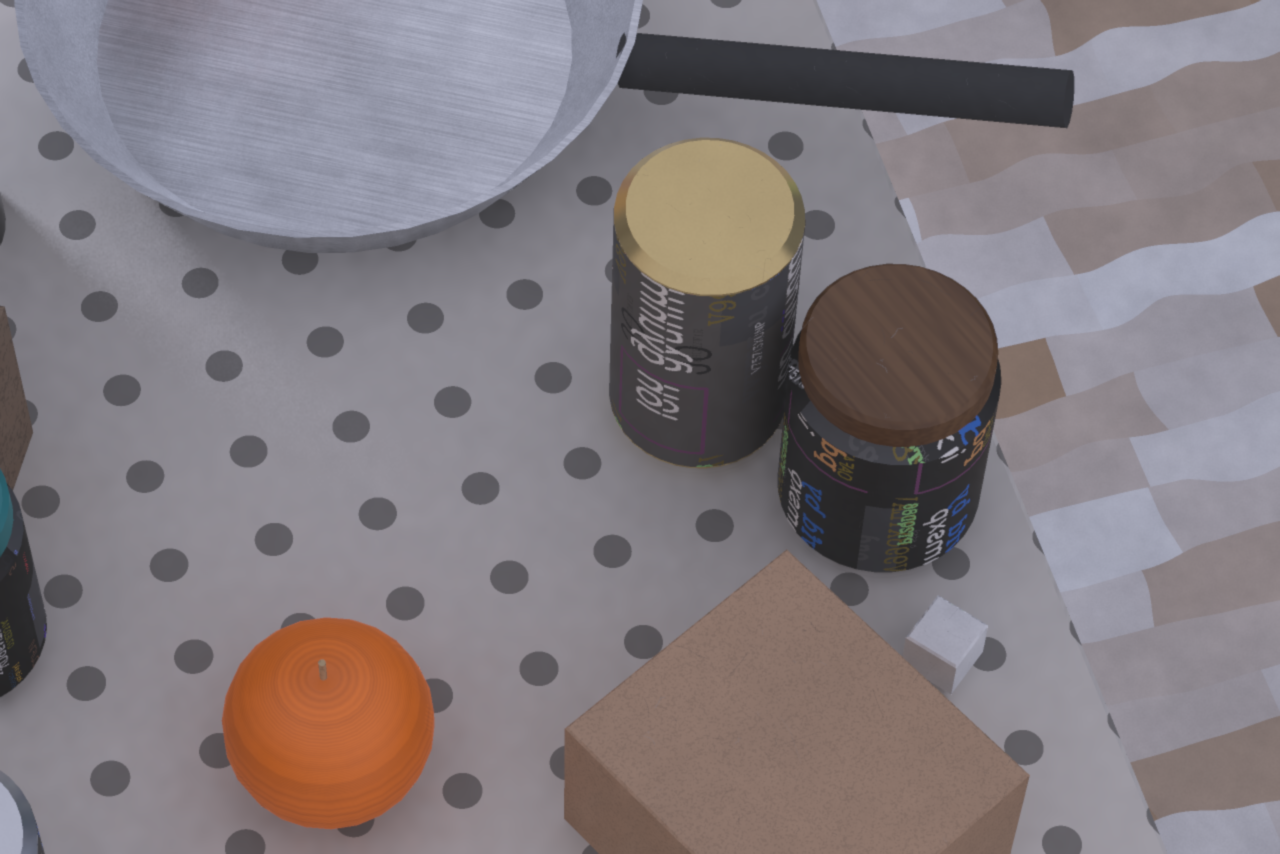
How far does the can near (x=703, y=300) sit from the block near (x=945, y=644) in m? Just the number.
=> 0.15
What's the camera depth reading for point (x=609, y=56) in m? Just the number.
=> 1.41
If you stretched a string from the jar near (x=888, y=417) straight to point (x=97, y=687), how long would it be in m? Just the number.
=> 0.30
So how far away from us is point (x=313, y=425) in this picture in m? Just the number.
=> 1.36
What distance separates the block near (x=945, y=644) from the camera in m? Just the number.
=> 1.29
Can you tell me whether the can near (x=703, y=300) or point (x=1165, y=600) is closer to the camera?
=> can near (x=703, y=300)
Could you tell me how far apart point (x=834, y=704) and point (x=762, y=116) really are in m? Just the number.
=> 0.30
